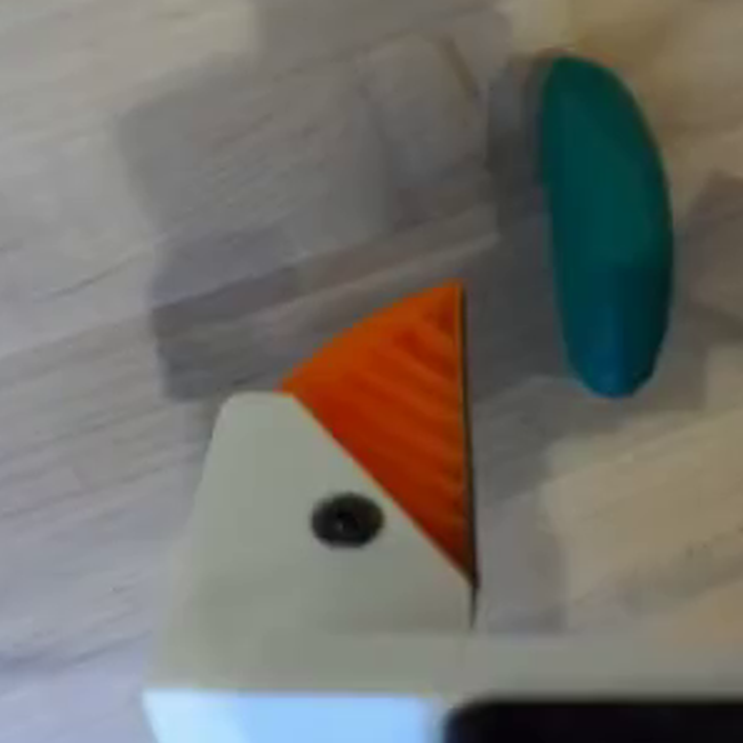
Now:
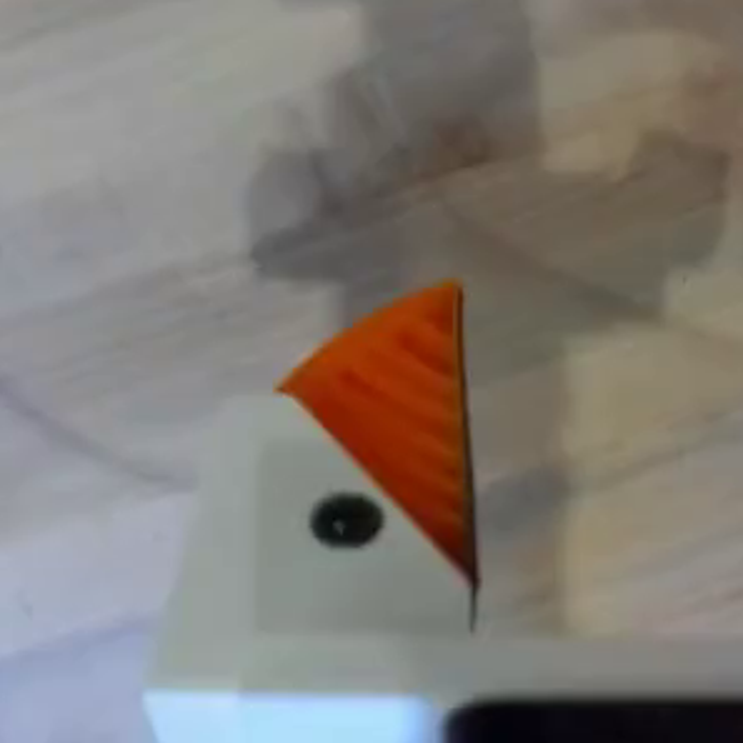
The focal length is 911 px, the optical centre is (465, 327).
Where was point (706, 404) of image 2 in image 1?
out of view
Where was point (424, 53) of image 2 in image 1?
out of view
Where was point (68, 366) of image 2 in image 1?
out of view
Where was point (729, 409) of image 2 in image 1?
out of view
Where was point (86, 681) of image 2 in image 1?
out of view
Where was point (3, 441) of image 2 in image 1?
out of view
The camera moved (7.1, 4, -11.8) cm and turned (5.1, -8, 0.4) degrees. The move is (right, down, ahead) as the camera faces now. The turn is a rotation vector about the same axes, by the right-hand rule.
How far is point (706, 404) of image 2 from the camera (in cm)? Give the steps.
Same point in image 1: out of view, so can't triangulate
Estimated depth ≈ 40.0 cm
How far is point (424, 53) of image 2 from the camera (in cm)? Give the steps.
Same point in image 1: out of view, so can't triangulate
Estimated depth ≈ 35.6 cm
